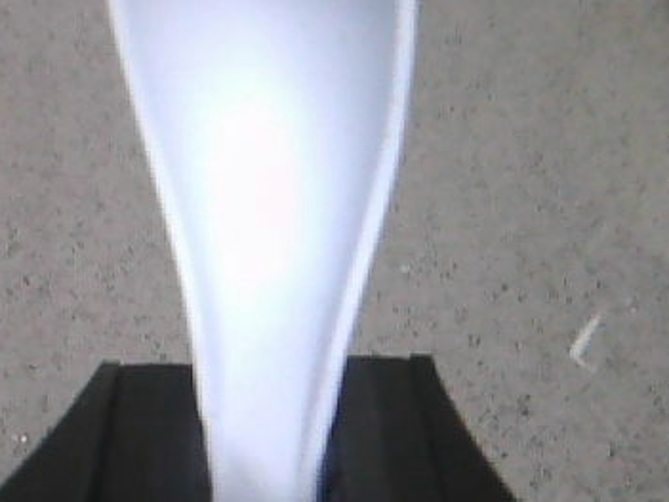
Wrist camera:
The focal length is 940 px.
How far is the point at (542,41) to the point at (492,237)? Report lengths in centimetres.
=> approximately 17.5 cm
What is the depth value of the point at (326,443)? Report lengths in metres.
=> approximately 0.106 m
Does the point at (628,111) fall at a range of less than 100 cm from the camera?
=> yep
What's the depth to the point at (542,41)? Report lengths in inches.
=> approximately 23.6 in
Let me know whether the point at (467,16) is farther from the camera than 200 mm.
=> yep
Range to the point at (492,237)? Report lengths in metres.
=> approximately 0.489 m
